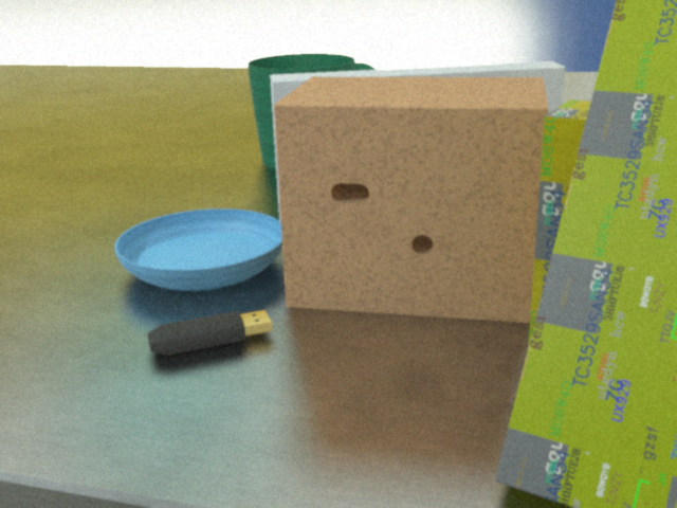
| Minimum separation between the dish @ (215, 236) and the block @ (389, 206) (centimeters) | 1.2 |
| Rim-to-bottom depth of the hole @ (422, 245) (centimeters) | 1.1 |
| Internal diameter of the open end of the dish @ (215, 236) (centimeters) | 8.5 |
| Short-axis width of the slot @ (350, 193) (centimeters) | 0.9 |
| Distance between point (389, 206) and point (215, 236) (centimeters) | 13.9 |
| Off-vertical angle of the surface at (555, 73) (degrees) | 2 |
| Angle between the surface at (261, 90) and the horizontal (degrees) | 86 |
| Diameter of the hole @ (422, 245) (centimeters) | 0.9 |
